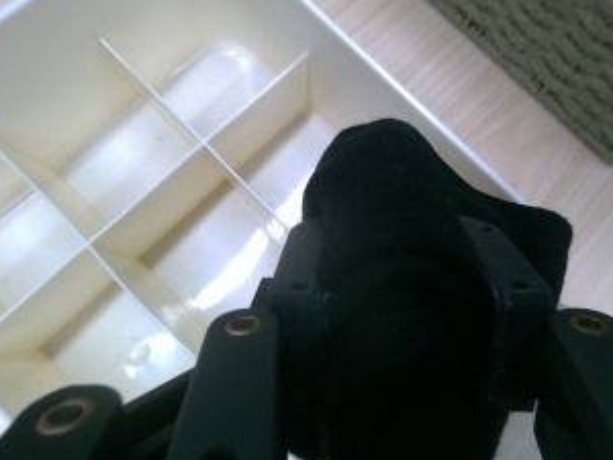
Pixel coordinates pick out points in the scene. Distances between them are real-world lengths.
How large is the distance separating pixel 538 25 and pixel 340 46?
10.8 centimetres

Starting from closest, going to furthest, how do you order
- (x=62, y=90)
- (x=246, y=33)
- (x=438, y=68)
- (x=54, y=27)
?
(x=54, y=27), (x=62, y=90), (x=246, y=33), (x=438, y=68)

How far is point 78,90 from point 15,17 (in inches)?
1.65

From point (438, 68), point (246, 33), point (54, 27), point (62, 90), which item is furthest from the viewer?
point (438, 68)

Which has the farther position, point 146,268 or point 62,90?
point 146,268

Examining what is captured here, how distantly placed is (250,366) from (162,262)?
0.16 m

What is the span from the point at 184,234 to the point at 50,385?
0.270 ft

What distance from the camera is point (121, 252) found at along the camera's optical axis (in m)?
0.20

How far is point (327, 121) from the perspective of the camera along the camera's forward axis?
0.22 m

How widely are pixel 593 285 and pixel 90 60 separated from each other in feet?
0.85

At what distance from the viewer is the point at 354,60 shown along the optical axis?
158 millimetres

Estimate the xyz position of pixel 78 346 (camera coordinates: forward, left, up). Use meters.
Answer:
(0.209, 0.102, -0.052)

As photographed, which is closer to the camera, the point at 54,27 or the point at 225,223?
the point at 54,27

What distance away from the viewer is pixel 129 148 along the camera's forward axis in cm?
22.3

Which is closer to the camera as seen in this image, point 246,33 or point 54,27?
point 54,27

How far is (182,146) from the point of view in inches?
8.80

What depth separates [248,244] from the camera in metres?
0.22

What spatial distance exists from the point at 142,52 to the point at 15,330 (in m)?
0.13

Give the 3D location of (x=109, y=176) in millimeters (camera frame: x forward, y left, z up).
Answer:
(221, 94, 26)

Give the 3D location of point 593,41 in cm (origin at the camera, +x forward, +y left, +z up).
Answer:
(18.1, -12.6, 8.3)

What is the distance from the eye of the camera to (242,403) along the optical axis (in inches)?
2.22

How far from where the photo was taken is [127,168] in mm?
222

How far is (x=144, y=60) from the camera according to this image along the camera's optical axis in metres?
0.21
